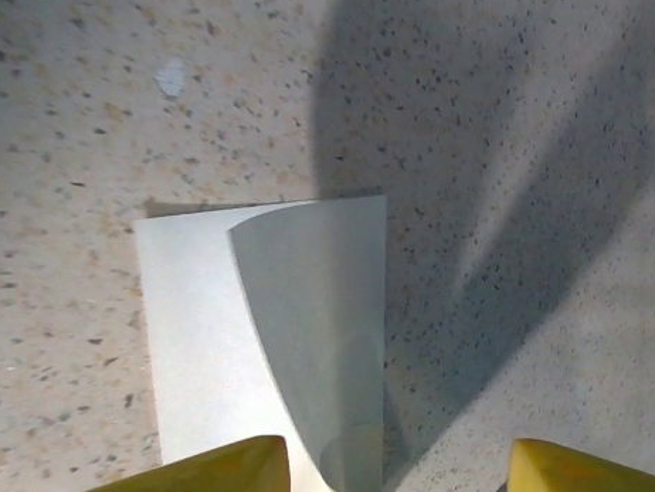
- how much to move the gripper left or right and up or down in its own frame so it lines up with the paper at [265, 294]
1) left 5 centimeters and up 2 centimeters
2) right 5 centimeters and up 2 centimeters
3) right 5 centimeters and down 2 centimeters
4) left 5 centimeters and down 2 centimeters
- 4) left 5 centimeters and down 2 centimeters
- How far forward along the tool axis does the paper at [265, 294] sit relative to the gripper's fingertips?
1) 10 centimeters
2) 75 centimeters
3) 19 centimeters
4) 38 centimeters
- 1) 10 centimeters
